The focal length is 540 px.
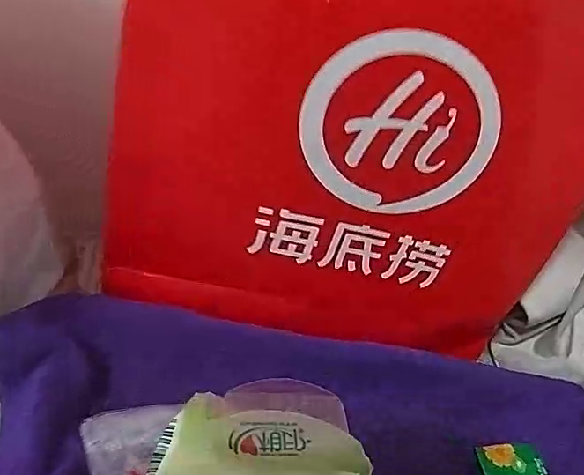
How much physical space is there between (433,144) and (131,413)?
175 millimetres

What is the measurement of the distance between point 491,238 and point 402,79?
0.317 feet

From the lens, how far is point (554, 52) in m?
0.203

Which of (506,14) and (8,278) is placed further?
(8,278)

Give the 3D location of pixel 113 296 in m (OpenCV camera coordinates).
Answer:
(-0.090, 0.028, 0.262)

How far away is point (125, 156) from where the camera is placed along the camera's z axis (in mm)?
220

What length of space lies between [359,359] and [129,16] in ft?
0.656

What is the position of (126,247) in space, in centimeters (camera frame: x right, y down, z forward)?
(-7.7, 0.3, 24.8)

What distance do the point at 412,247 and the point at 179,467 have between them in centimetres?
17.6

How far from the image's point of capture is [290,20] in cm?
19.0

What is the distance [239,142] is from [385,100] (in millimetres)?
61

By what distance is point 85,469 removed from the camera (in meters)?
0.189

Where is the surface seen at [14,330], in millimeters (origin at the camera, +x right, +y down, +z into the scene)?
(-119, 35, 209)

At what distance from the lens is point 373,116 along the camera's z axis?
0.216 m

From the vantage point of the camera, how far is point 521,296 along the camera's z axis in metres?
0.295

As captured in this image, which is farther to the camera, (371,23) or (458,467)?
(458,467)

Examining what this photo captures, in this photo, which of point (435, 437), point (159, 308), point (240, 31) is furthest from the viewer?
point (435, 437)

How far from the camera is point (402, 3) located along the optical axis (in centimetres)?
18.9

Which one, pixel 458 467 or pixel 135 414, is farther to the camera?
pixel 458 467

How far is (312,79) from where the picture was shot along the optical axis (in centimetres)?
20.5

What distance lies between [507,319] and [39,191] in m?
0.298

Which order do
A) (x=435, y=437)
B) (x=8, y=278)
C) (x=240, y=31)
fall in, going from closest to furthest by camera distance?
(x=240, y=31), (x=8, y=278), (x=435, y=437)

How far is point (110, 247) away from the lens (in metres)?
0.248
